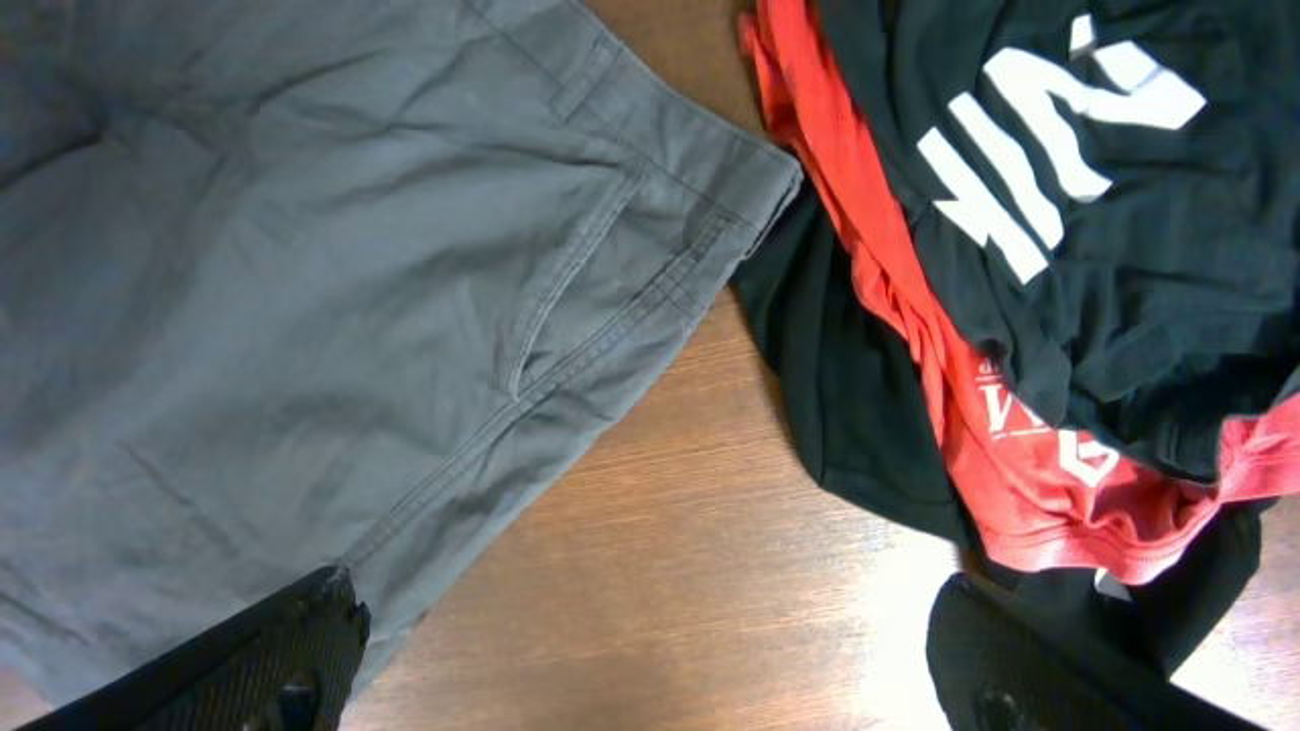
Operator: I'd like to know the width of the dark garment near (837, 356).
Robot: 6.4 centimetres.
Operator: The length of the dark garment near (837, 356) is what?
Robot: 17.0 centimetres.
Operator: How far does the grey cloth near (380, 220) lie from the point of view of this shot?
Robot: 35.2 centimetres.
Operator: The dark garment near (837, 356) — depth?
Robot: 32.9 centimetres.
